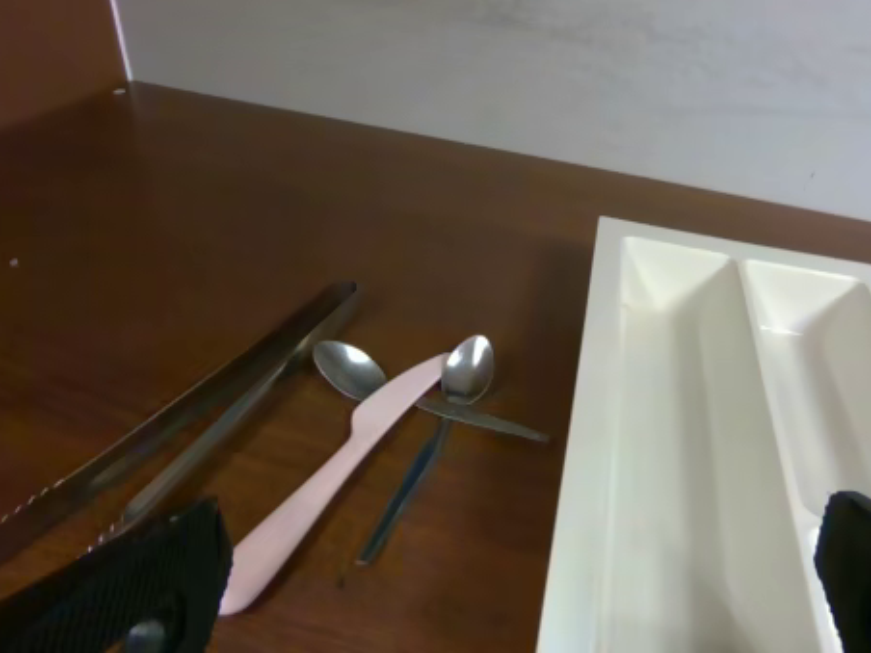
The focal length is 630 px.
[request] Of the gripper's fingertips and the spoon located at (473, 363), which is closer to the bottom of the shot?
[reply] the gripper's fingertips
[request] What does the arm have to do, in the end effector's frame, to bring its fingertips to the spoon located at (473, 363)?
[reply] 2.9 centimeters left, 9.9 centimeters down, 21.3 centimeters forward
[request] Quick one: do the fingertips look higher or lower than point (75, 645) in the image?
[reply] higher
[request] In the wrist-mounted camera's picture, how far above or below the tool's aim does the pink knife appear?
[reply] 12.5 centimeters down
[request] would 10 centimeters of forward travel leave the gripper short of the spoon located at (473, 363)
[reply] yes
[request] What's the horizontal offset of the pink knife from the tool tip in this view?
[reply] 10.6 centimeters left
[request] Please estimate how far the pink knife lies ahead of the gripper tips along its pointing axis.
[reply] about 11.1 centimeters
